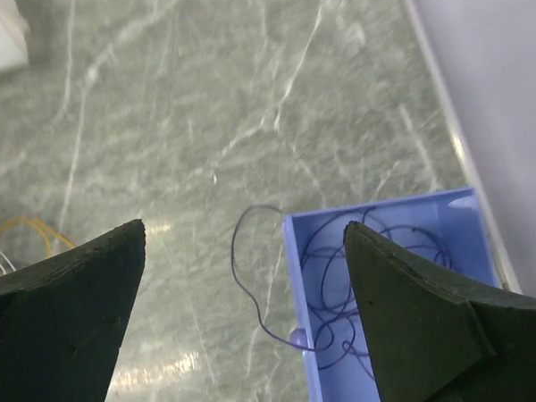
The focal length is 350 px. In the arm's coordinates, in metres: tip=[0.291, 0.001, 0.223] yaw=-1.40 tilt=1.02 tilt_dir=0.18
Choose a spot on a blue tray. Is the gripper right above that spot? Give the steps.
Blue tray: pixel (380, 204)
Spot straight below the gripper: (257, 234)
Gap right in the image ~ 0.111 m
Gap up in the image ~ 0.026 m
Image right, in the arm's axes = (cos(yaw), sin(yaw)) = (cos(-1.40), sin(-1.40)) = (0.170, -0.985)
Image up, in the arm's axes = (-sin(yaw), cos(yaw)) = (0.985, 0.170)
Move = gap right * image right + gap up * image up = 0.111 * (0.170, -0.985) + 0.026 * (0.985, 0.170) = (0.044, -0.105) m
New position = tip + move = (0.291, 0.001) + (0.044, -0.105) = (0.335, -0.104) m
Distance to move = sqrt(0.044**2 + (-0.105)**2) = 0.114 m
Lined up (within 0.02 m)? 0.114 >= 0.02, so no
